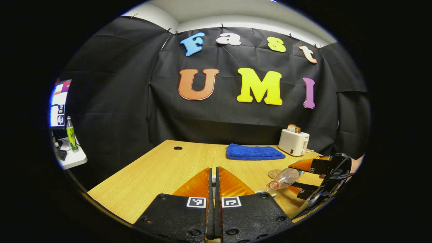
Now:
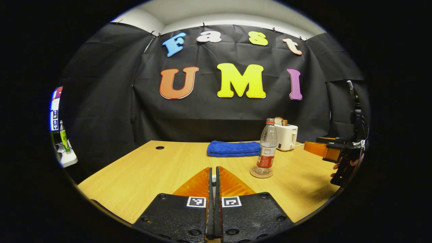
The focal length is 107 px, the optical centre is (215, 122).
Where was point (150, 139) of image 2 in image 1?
[165, 138]
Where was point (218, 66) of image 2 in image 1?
[239, 70]
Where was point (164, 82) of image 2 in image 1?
[184, 82]
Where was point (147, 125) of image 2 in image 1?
[163, 123]
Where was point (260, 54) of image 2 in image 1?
[278, 61]
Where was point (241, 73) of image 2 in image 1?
[261, 79]
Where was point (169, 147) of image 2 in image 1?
[187, 148]
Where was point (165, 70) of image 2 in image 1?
[184, 69]
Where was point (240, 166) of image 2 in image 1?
[258, 169]
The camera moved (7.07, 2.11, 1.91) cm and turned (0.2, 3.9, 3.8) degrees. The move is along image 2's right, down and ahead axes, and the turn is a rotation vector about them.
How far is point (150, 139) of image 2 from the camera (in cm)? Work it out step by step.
In image 1: (165, 138)
Lens distortion: too large to triangulate
Depth: about 68.4 cm
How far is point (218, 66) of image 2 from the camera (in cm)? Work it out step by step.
In image 1: (239, 70)
Lens distortion: too large to triangulate
Depth: about 63.5 cm
